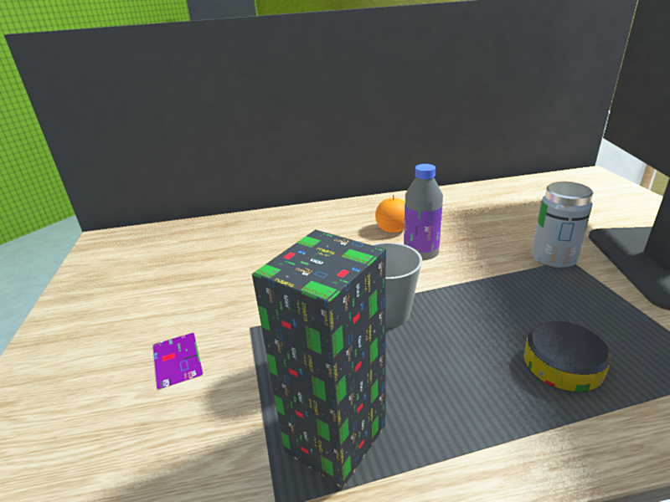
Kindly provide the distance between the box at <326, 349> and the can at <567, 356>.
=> approx 30.8 cm
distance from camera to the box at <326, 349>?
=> 31.8 cm from the camera.
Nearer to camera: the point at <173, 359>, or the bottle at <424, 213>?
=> I'd say the point at <173, 359>.
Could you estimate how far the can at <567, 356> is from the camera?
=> Its depth is about 47.9 cm.
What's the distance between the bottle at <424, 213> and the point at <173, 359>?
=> I'd say 41.4 cm.
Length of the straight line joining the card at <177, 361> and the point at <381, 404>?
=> The distance is about 27.6 cm.
